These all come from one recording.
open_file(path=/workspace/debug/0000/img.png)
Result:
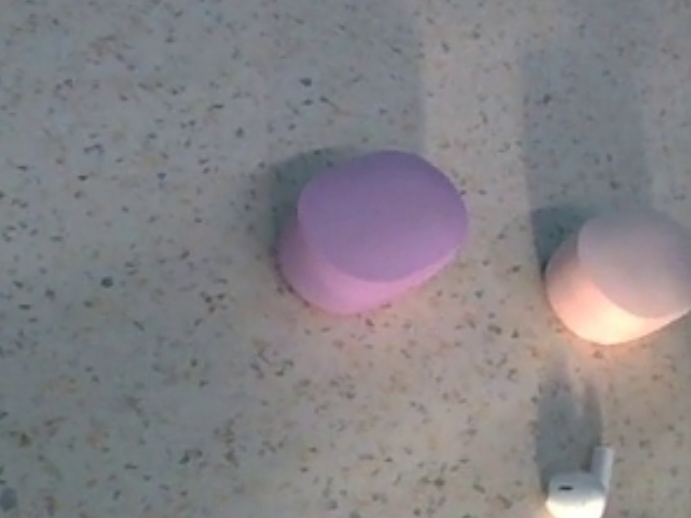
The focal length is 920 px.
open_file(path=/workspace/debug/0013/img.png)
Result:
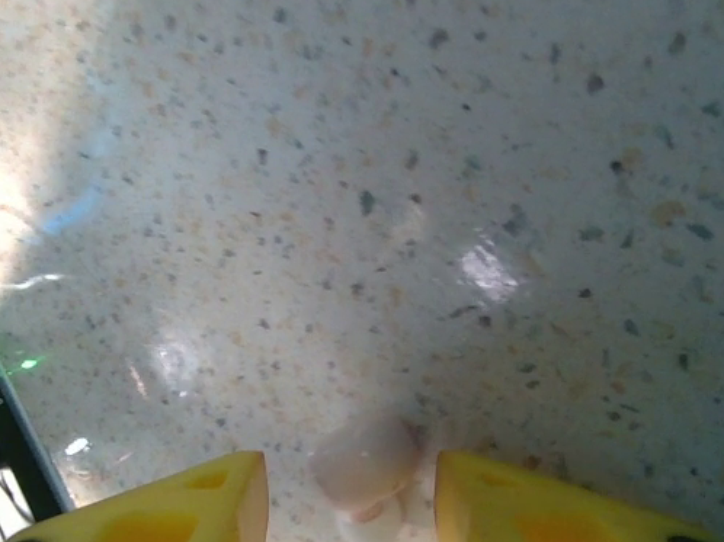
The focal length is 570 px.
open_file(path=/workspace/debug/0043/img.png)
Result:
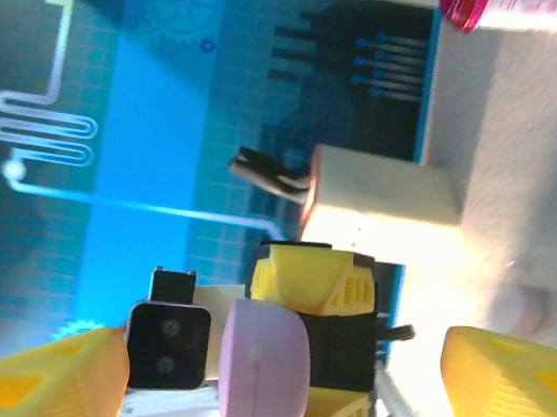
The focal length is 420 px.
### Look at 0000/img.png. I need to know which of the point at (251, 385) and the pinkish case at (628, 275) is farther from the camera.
The pinkish case at (628, 275)

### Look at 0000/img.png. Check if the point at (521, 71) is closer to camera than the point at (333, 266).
No

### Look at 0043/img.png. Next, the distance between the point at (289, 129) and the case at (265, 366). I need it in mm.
717 mm

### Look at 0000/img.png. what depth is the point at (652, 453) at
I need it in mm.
291 mm

